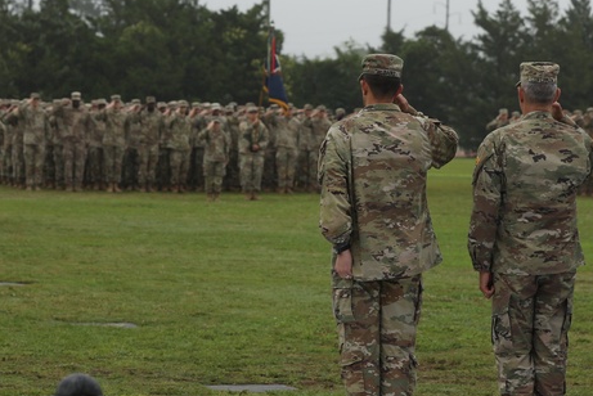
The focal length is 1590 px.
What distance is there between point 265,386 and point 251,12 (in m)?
54.7

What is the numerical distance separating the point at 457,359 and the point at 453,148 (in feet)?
14.9

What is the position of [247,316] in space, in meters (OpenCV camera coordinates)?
(-0.44, 1.08, 14.38)

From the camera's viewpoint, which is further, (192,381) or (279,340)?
(279,340)

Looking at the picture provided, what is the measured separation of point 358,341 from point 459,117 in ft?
192

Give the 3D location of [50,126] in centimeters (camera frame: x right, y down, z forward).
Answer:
(-560, -163, 3631)

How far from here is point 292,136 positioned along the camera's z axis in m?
37.6

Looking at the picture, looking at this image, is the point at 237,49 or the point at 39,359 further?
the point at 237,49

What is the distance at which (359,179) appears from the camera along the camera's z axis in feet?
25.1

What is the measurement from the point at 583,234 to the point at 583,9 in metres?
47.4

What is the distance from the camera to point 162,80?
61.8 meters

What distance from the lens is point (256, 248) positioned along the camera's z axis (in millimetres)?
21738

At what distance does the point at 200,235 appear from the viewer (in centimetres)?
2370

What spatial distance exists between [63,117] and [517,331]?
28918 mm

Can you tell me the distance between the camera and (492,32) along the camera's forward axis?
66452mm

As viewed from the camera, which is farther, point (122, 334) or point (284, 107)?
point (284, 107)

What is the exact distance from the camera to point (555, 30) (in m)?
66.9

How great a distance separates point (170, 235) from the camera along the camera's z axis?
2359 centimetres

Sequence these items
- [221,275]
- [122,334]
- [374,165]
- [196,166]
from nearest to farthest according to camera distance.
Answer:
1. [374,165]
2. [122,334]
3. [221,275]
4. [196,166]

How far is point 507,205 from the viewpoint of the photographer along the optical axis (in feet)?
25.6

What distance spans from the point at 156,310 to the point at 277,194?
22.6m

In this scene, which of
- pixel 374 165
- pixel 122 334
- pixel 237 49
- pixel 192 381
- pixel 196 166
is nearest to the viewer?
pixel 374 165

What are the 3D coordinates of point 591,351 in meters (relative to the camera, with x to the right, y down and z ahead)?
(2.36, 1.23, 12.69)
